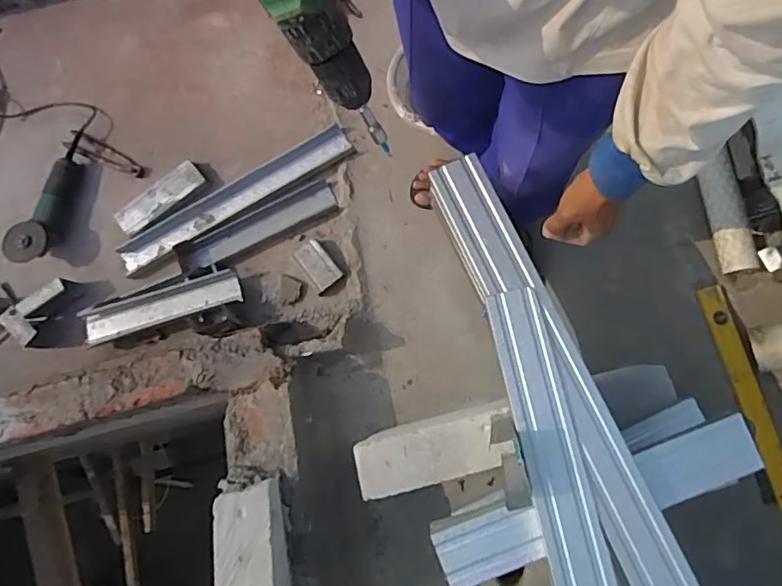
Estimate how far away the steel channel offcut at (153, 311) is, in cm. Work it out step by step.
Opposite edges: (84, 330), (240, 282)
True size ~ 36.8 cm
Size in the image = sqrt((240 - 84)**2 + (330 - 282)**2) = 163 px
Focal length ~ 570 px
Depth = focal length * true size / size in the image = 570 * 36.8 / 163 = 128.7 cm
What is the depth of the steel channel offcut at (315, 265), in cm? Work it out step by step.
Opposite edges: (301, 241), (335, 286)
True size ~ 12.8 cm
Size in the image = sqrt((335 - 301)**2 + (286 - 241)**2) = 56 px
Depth = focal length * true size / size in the image = 570 * 12.8 / 56 = 130.3 cm
